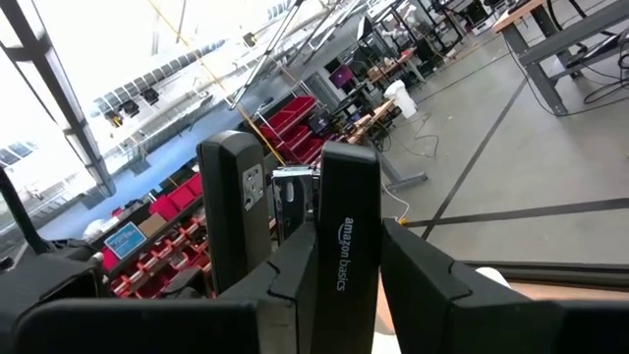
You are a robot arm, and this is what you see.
[request] Depth estimate for the black stapler at (346, 247), please. No need to be exact.
[reply] 0.1 m
[request] Depth check: which is nearer the camera, the spot at (579, 80) or the spot at (79, 171)?
1) the spot at (79, 171)
2) the spot at (579, 80)
[reply] 2
[request] Which lies at a shorter distance from the camera: the spot at (593, 120) or the spot at (268, 18)?
1) the spot at (268, 18)
2) the spot at (593, 120)
[reply] 2
[request] From the camera, how far is the spot at (49, 172)?
1) 12.8 m
2) 3.8 m
3) 7.0 m
[reply] 2
[request] Measure the spot at (114, 147) to the black stapler at (346, 247), straight line.
1) 4.9 m
2) 7.0 m
3) 3.5 m
[reply] 1
[request] Any idea how far the spot at (268, 18) is from the spot at (79, 171)?
1) 6.9 m
2) 3.4 m
3) 27.9 m
4) 13.8 m
[reply] 2
[request] From the camera, how far is the spot at (349, 135)?
1) 1.6 m
2) 3.1 m
[reply] 2
[request] How far would I have to move to get from the spot at (593, 120) to the spot at (49, 172) in a straight line?
1) 7.8 m
2) 5.3 m
[reply] 2
